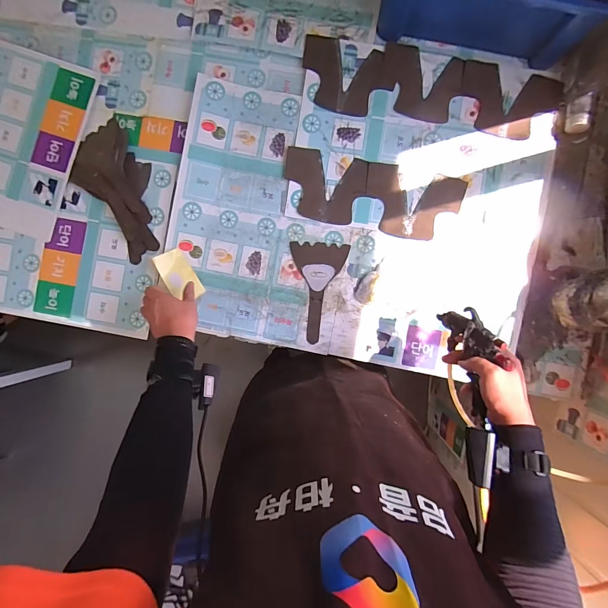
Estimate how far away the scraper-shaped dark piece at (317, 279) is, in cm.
70.2
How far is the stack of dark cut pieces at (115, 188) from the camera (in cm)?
70.9
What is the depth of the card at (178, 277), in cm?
69.0
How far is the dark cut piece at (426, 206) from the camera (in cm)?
68.7
